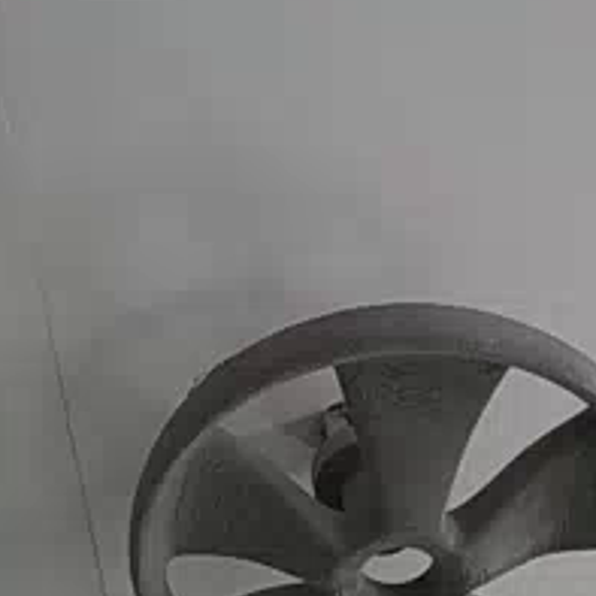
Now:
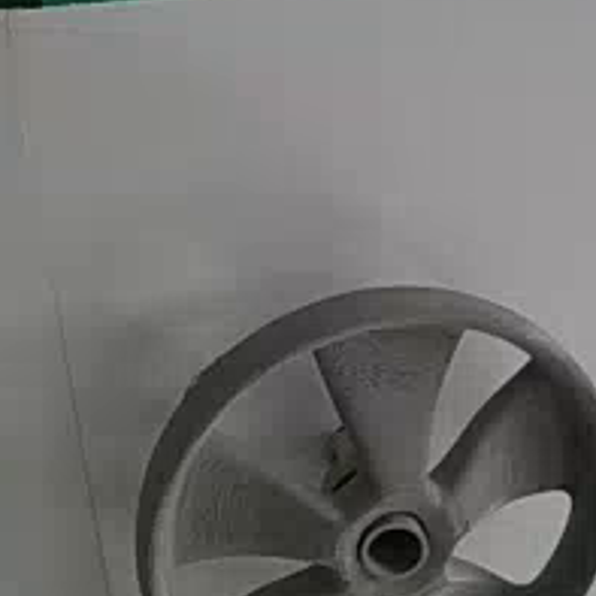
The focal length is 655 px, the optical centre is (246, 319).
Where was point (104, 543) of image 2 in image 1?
[96, 538]
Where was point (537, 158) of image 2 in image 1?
[529, 138]
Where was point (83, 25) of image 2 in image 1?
[63, 6]
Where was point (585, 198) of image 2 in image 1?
[579, 177]
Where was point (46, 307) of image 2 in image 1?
[32, 297]
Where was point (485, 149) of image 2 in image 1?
[477, 129]
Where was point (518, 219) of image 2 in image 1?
[512, 200]
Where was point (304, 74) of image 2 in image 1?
[291, 53]
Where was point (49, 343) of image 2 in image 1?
[36, 334]
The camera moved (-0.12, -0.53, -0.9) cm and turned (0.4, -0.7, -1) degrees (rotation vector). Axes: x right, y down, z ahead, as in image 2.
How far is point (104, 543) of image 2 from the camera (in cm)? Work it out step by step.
Match in image 1: (96, 538)
Lens distortion: small
Without the rotation = (96, 538) rotated by (-0.4, 0.7, 1) degrees = (100, 540)
Shift in x = 100 - 104 = -4 px, too small to triangulate
Depth by eye ~ 49.3 cm
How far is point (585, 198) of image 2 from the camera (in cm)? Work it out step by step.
Match in image 1: (579, 177)
Lens distortion: small
Without the rotation = (579, 177) rotated by (-0.4, 0.7, 1) degrees = (591, 187)
Shift in y = 187 - 198 = -11 px
Pixels from centre = 187 - 319 = -132 px
Depth = (focal length * move down - pixels from centre * move ahead) / shift = (655 * (-0.53) - (-132) * (-0.9)) / (-11) = (-347.15 - 118.8) / (-11) = -465.95 / (-11) = 42.4 cm
